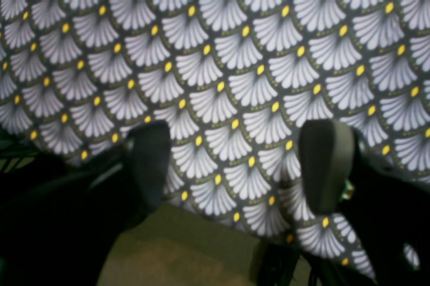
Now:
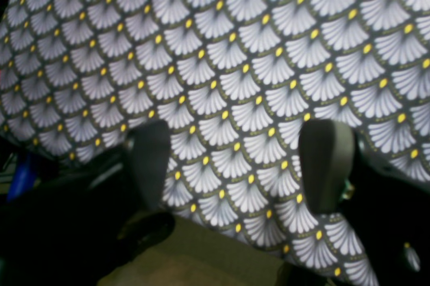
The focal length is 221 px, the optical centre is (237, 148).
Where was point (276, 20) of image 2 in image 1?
out of view
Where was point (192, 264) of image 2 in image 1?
[169, 246]
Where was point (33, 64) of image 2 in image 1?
out of view
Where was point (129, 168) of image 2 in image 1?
on the gripper
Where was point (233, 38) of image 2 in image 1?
out of view
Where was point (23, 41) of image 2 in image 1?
out of view
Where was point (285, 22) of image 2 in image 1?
out of view
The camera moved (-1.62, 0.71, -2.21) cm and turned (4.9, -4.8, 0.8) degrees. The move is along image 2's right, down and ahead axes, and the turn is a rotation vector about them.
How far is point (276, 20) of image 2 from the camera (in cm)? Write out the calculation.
Match in image 1: out of view, so can't triangulate
Depth by eye ≈ 17.0 cm
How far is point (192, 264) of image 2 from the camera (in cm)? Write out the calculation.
Match in image 1: (169, 246)
Lens distortion: small
With the camera's turn undone = (169, 246) rotated by (-4.9, 4.8, -0.8) degrees = (188, 268)
Shift in x = 188 − 192 = -4 px, too small to triangulate
Depth by eye ≈ 108.3 cm
